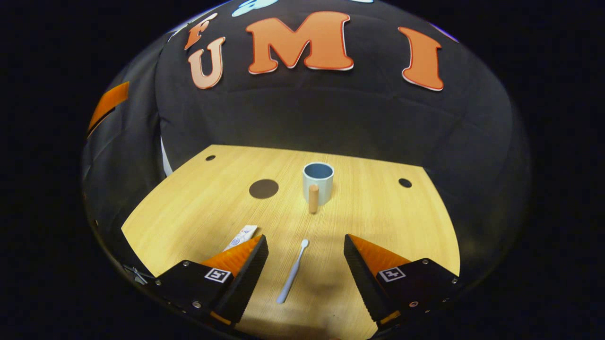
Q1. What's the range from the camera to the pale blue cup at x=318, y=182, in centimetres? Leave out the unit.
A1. 32.9

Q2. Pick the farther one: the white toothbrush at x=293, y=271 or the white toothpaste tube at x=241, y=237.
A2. white toothpaste tube

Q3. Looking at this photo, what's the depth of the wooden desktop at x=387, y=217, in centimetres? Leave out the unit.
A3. 32.7

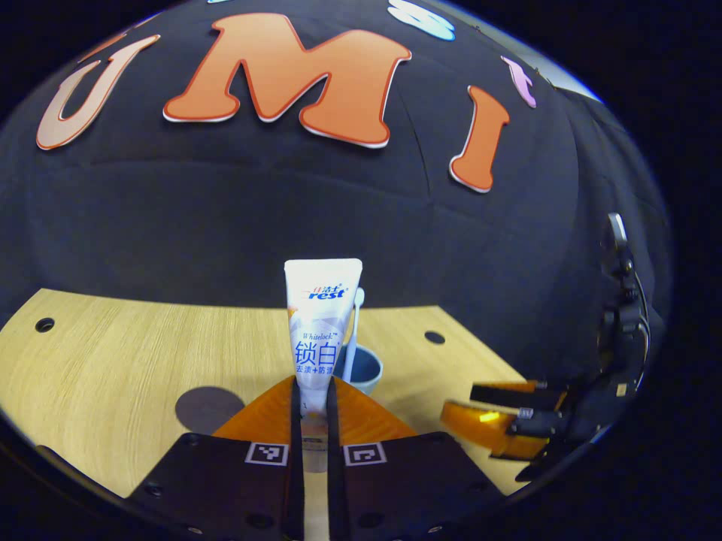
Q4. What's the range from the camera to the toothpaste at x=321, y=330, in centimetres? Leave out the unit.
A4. 11.5

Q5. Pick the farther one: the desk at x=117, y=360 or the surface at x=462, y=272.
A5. surface at x=462, y=272

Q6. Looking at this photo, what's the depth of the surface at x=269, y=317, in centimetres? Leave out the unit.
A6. 49.0

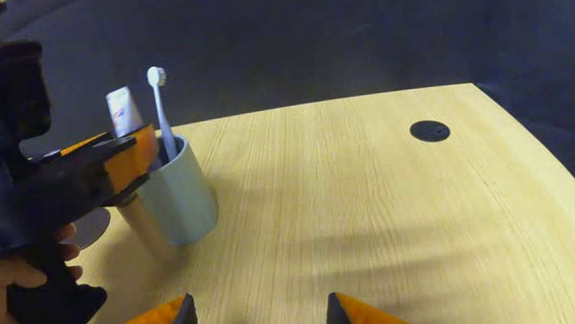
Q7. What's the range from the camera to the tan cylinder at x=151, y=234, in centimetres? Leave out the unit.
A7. 25.3

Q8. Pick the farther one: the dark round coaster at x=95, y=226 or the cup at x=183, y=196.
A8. dark round coaster

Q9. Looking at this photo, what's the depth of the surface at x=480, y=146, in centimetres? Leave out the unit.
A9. 32.8

